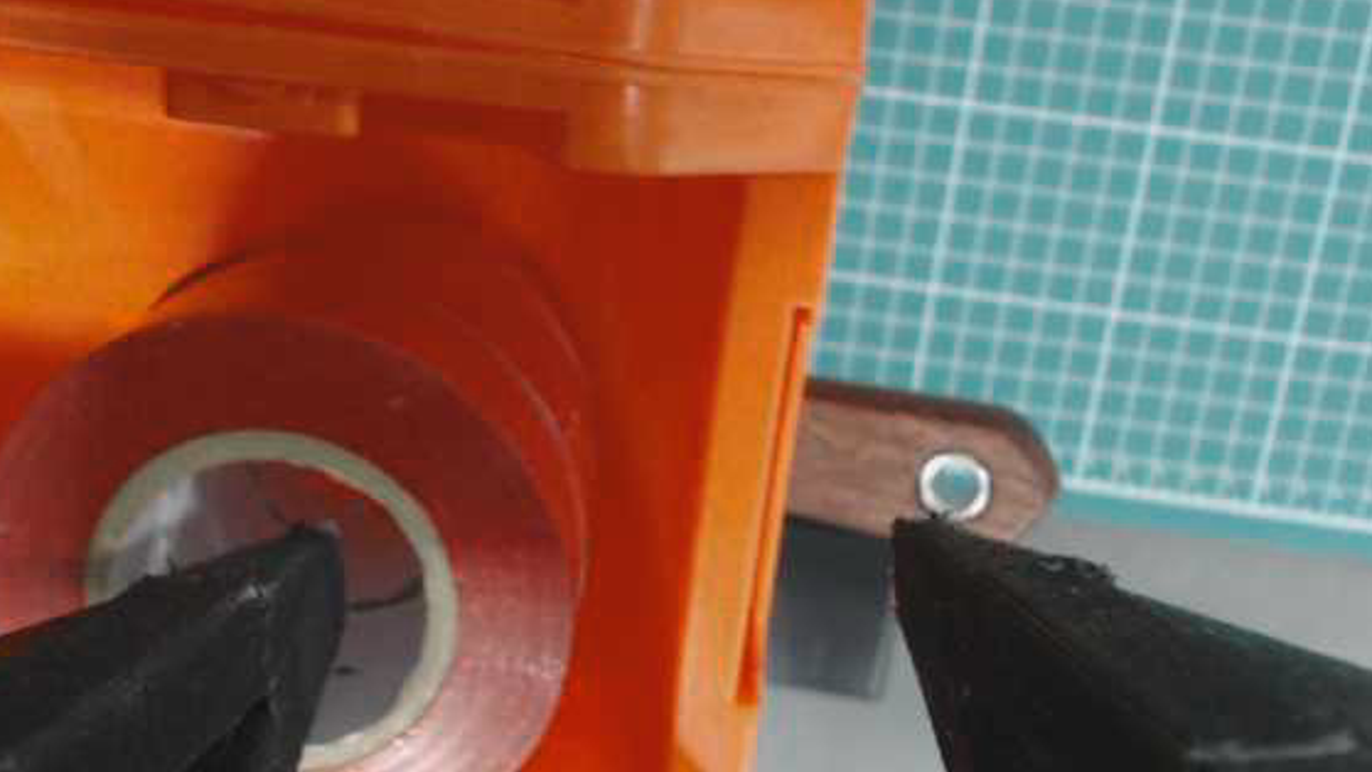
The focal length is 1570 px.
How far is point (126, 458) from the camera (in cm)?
15.1
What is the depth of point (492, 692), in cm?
15.7
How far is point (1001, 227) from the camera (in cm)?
43.2
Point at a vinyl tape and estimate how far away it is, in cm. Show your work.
Position in the image: (227, 424)
Edges: (92, 357), (550, 721)
Size in pixels = √((550 − 92)² + (721 − 357)²) = 585 px
Physical size ≈ 5.7 cm
Depth = focal length × physical size ÷ size in pixels = 1570 × 5.7 ÷ 585 = 15.3 cm
